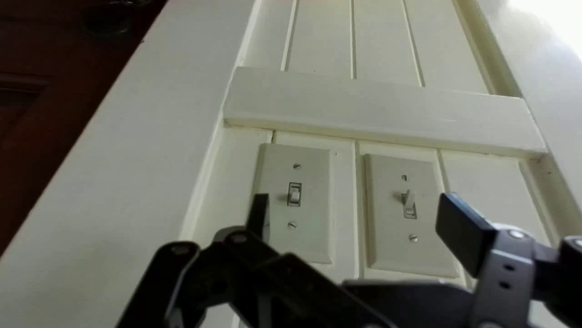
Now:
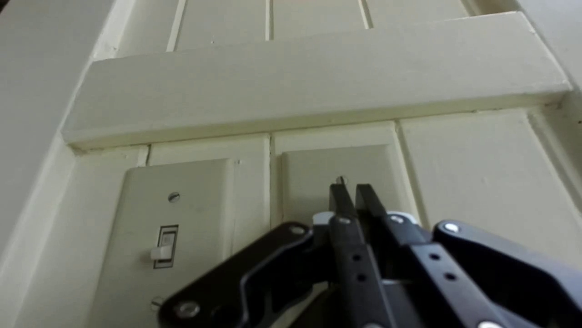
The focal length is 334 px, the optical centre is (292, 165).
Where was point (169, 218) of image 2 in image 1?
[294, 178]
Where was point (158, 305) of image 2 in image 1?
[294, 226]
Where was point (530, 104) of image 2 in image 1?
[521, 157]
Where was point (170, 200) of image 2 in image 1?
[294, 168]
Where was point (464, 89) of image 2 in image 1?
[484, 139]
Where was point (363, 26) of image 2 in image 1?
[418, 83]
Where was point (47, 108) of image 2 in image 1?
[210, 91]
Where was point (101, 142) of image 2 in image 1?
[245, 122]
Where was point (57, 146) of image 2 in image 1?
[220, 119]
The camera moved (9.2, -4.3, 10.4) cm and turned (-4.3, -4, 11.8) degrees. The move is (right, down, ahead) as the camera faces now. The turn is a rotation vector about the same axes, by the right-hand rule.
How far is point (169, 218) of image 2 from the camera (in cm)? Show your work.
Same point in image 1: (294, 178)
Lens distortion: small
Without the rotation = (294, 178) rotated by (4.3, 4, -11.8) degrees = (317, 150)
Parallax in x = 317 − 169 = 148 px
Pixels from centre = 317 − 292 = 25 px
Depth = (focal length × move right − pixels from centre × move ahead) / parallax = (334 × 9.2 − 25 × 10.4) / 148 = (3072.8 − 260) / 148 = 2812.8 / 148 = 19.0 cm
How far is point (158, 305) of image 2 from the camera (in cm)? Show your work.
Same point in image 1: (294, 226)
Lens distortion: small
Without the rotation = (294, 226) rotated by (4.3, 4, -11.8) degrees = (327, 197)
Parallax in x = 327 − 158 = 169 px
Pixels from centre = 327 − 292 = 35 px
Depth = (focal length × move right − pixels from centre × move ahead) / parallax = (334 × 9.2 − 35 × 10.4) / 169 = (3072.8 − 364) / 169 = 2708.8 / 169 = 16.0 cm
